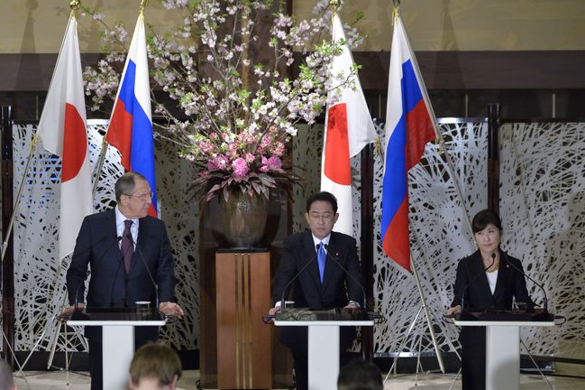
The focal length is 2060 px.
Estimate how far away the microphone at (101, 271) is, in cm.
1031.2
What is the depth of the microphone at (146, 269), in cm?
1014.1
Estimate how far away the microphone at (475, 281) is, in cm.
1028.9
